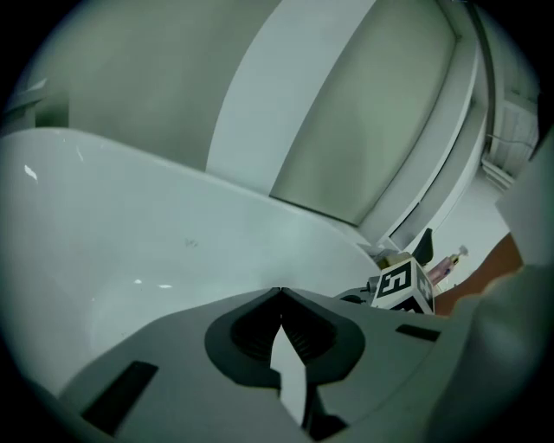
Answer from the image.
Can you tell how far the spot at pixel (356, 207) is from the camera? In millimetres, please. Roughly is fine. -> 828 mm
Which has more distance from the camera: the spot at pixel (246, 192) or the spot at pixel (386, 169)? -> the spot at pixel (386, 169)
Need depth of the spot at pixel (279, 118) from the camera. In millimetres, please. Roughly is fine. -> 284 mm
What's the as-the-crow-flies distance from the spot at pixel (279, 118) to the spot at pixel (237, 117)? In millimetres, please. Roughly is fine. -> 104 mm
